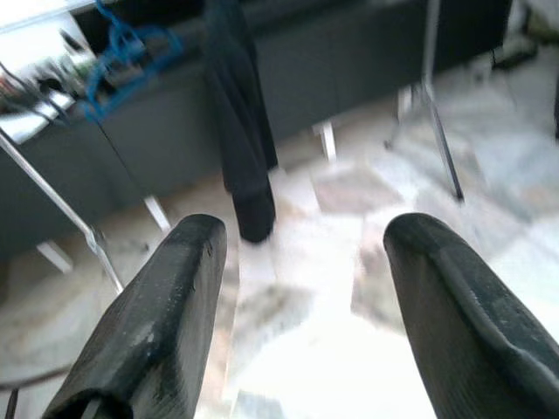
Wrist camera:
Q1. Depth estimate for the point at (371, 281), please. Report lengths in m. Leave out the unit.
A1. 1.016

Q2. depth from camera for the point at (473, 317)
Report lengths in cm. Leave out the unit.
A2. 6.1

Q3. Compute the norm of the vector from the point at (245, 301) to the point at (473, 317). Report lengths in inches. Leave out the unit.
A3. 40.9

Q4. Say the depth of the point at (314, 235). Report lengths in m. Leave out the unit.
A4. 1.185

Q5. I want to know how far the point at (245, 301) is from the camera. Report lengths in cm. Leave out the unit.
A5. 105.6

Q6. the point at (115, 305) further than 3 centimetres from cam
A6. yep

